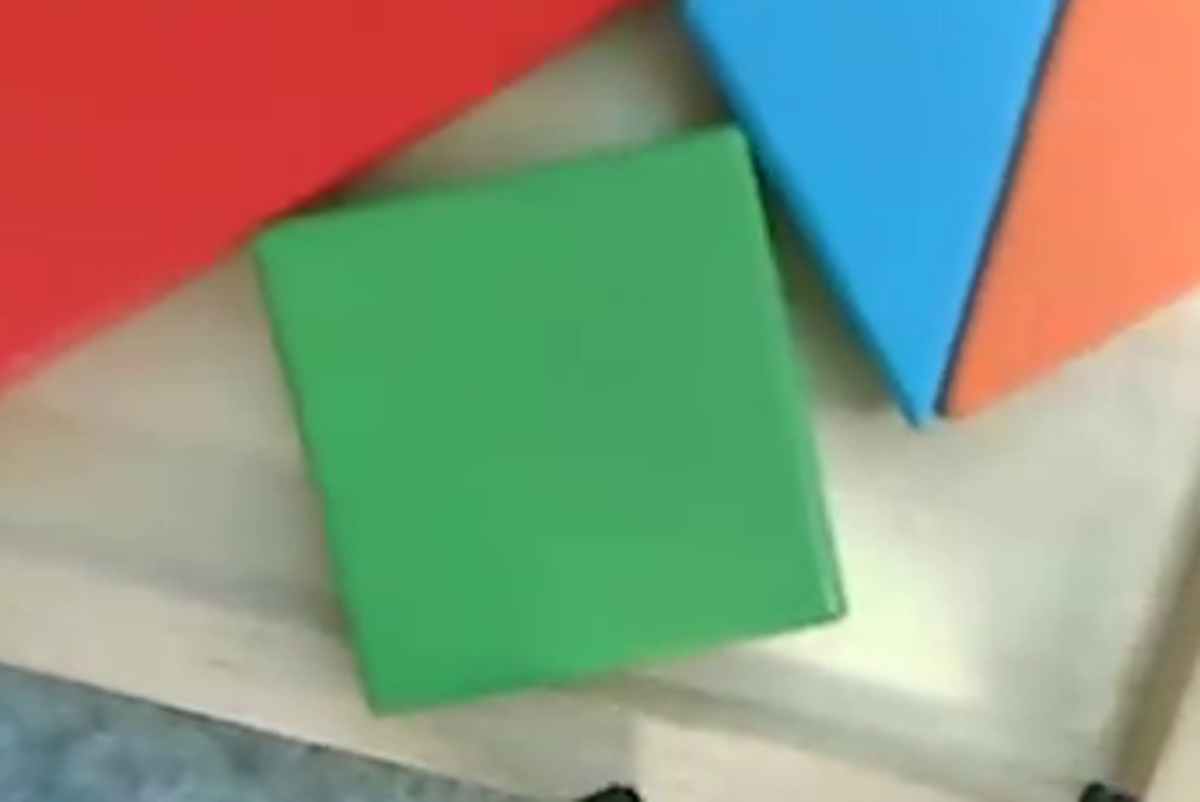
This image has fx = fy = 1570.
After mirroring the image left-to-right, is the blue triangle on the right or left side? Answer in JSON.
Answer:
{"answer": "left"}
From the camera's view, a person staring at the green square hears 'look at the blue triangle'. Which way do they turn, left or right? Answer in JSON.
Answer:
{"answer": "right"}
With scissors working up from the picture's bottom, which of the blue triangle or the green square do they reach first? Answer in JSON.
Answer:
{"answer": "the green square"}
